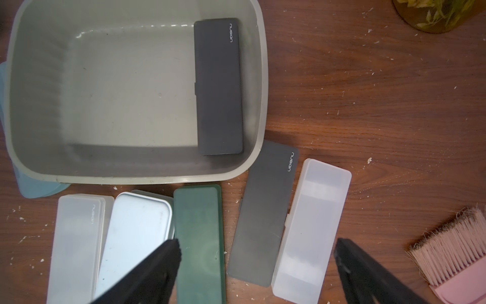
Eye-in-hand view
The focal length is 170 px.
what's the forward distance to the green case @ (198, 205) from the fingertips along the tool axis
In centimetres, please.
Around 13.3 cm.
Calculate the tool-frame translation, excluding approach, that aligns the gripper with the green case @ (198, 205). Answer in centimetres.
Left 7.8 cm, down 9.3 cm.
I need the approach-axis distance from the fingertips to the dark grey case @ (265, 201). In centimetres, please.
Around 13.7 cm.
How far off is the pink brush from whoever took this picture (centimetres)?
Around 25.9 cm.
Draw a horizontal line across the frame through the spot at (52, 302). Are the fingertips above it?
Yes.
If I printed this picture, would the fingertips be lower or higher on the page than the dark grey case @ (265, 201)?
Lower.
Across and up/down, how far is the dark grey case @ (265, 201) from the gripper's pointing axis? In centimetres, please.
Right 2.4 cm, down 8.7 cm.
